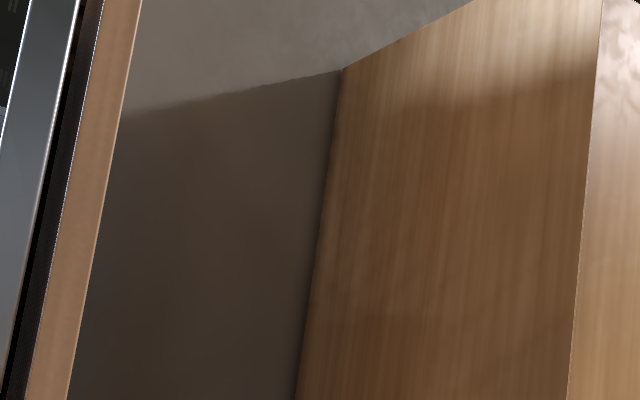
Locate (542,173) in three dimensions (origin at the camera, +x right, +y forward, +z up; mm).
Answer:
(236, 644, 28)

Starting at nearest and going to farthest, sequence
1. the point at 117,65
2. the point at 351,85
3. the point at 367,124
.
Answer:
the point at 117,65 < the point at 367,124 < the point at 351,85

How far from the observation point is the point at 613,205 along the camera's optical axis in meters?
0.624

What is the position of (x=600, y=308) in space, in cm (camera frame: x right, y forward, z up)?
(28.1, 60.8, -10.9)

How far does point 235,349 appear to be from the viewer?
1.028 meters

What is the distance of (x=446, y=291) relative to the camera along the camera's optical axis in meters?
0.750

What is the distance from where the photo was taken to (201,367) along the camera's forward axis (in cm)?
100.1

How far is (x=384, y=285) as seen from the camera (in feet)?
2.881

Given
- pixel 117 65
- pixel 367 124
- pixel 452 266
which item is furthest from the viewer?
pixel 367 124

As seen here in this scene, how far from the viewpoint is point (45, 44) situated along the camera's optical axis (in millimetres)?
425

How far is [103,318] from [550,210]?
2.212ft

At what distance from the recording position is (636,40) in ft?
2.143

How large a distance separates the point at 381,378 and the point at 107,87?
1.865 feet

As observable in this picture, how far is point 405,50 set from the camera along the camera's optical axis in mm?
948

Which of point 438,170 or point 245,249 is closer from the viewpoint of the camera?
point 438,170

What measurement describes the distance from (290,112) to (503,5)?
45.0 centimetres

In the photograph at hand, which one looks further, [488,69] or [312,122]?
[312,122]

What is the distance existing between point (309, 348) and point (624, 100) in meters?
0.646

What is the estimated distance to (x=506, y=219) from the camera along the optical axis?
68.0 centimetres

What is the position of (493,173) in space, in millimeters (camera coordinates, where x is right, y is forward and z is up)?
(203, 713, 31)

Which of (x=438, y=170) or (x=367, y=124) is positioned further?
(x=367, y=124)

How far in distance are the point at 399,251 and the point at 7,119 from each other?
567 millimetres

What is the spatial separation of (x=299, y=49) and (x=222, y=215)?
33.6 centimetres
